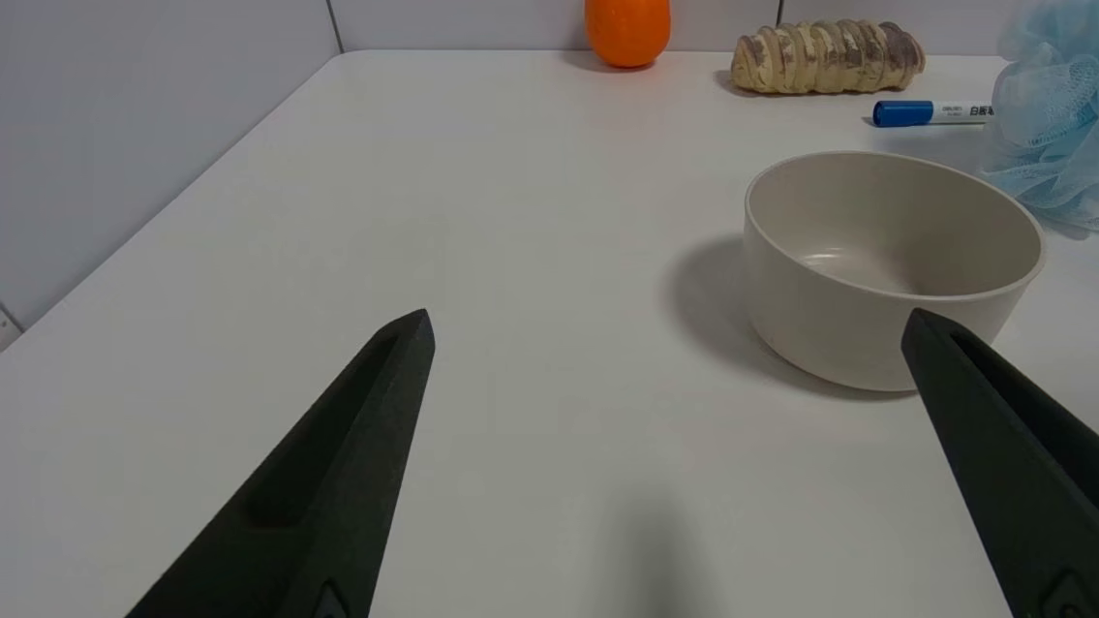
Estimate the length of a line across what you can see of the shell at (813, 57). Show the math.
Physical size ~ 15.8 cm
Edges: (732, 61), (923, 52)
Apparent size = sqrt((923 - 732)**2 + (61 - 52)**2) = 191 px
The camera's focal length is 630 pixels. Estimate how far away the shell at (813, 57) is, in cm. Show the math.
Distance = focal length * physical size / apparent size = 630 * 15.8 / 191 = 52.1 cm
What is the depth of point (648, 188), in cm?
38.9
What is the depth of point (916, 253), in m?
0.291
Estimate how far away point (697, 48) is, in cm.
59.9
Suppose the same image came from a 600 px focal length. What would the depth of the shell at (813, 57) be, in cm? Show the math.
Distance = focal length * physical size / apparent size = 600 * 15.8 / 191 = 49.6 cm
